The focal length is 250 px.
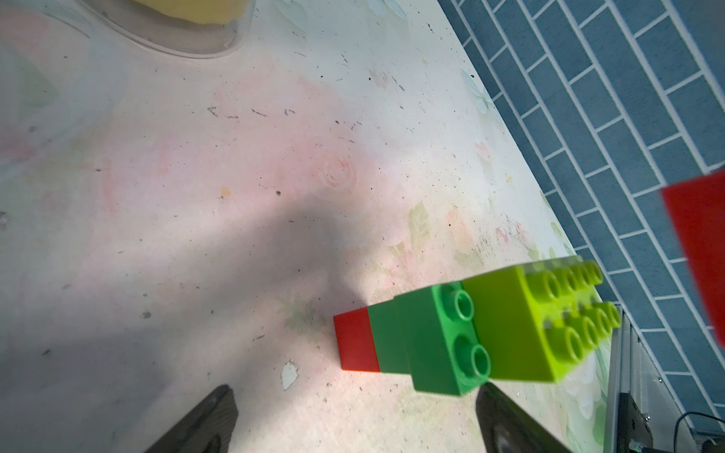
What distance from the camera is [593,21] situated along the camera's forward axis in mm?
413

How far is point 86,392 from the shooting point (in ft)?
0.325

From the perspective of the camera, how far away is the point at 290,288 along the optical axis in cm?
15.5

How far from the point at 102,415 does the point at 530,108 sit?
68.7 centimetres

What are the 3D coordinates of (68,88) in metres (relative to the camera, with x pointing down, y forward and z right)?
(-0.072, 0.125, -0.141)

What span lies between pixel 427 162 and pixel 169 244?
0.816 ft

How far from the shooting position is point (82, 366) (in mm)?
100

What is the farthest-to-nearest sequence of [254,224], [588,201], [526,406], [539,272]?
[588,201] > [526,406] > [254,224] > [539,272]

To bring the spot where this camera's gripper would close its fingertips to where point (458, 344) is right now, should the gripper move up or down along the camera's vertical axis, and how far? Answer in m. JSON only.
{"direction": "up", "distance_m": 0.019}

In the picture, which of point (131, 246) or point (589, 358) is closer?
point (131, 246)

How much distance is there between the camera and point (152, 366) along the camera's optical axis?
0.365 feet

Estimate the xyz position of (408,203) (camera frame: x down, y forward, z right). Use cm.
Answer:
(-3.4, 24.2, 5.1)

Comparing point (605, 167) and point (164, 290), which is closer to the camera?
point (164, 290)

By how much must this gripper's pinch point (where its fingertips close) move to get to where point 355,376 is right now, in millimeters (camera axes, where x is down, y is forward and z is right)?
(29, 66, 0)

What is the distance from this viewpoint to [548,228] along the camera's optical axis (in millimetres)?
433

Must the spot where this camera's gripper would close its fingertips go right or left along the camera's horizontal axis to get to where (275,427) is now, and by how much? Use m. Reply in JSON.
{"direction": "left", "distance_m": 0.041}

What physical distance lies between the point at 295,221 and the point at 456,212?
0.191 m

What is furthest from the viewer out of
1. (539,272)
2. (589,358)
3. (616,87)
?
(616,87)

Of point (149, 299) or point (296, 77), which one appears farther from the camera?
point (296, 77)

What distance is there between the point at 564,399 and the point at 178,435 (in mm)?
390

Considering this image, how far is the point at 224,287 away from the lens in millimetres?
136

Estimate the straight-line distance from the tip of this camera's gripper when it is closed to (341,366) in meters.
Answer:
0.067

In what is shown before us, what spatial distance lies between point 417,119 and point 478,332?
10.62 inches

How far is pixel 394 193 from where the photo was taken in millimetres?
235

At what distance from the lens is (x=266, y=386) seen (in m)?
0.133

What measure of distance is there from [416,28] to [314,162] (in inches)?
12.94

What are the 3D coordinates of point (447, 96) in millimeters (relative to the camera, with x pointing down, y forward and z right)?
(-199, 369, 135)
